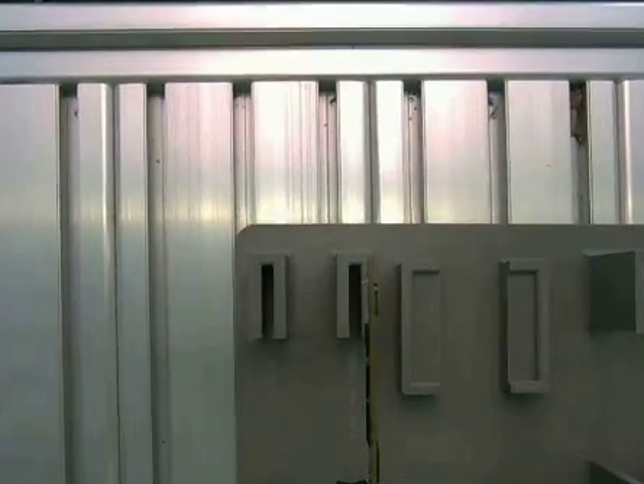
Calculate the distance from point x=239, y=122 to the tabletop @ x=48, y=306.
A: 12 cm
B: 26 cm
A
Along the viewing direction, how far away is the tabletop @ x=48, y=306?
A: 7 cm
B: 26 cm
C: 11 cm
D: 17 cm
B
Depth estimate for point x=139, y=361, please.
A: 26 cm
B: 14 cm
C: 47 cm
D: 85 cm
A
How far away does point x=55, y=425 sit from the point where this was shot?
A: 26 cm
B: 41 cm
A
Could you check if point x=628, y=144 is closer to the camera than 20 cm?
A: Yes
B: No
B
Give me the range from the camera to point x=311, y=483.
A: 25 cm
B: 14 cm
A
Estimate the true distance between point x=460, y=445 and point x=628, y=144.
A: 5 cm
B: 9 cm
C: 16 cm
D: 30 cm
C
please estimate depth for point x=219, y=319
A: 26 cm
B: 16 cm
A
